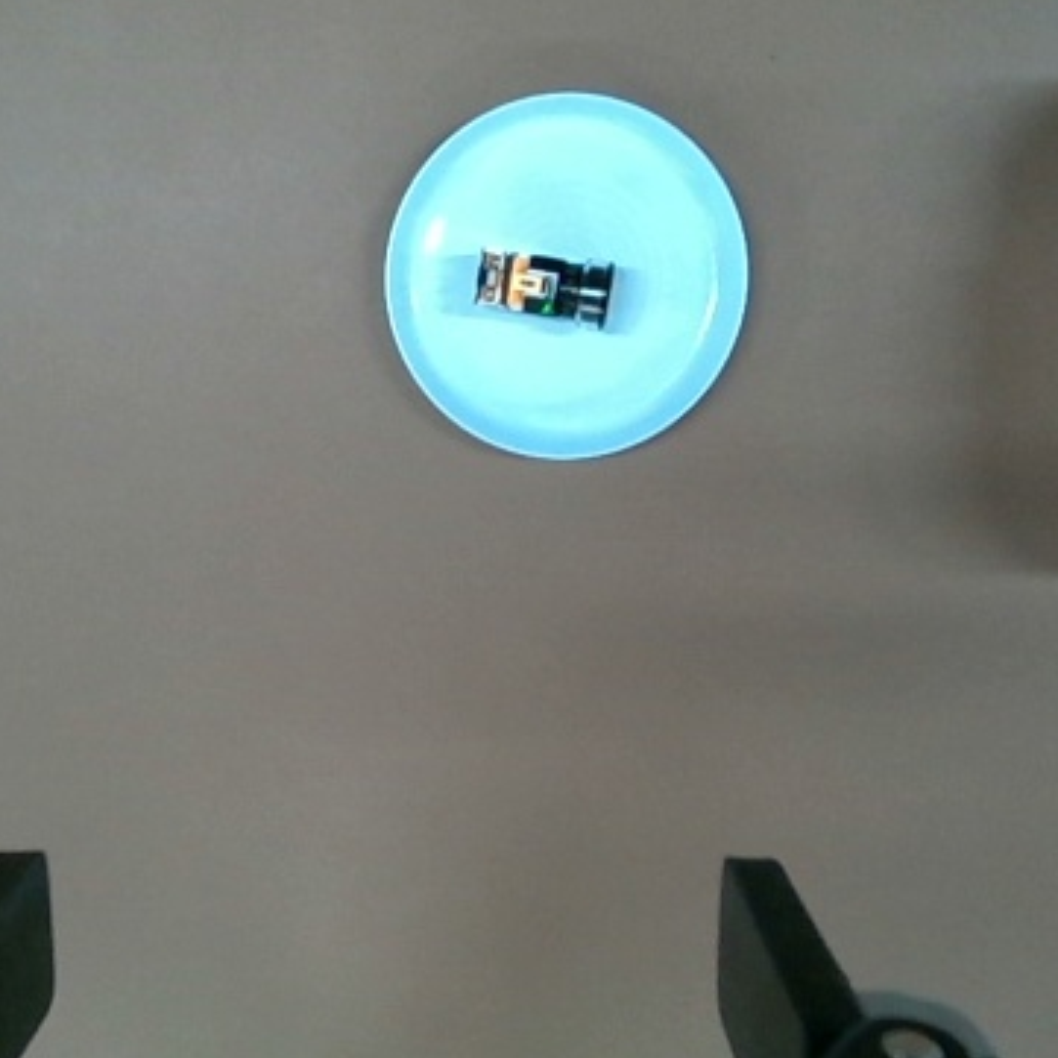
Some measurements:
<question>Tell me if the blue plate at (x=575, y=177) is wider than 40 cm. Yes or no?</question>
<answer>no</answer>
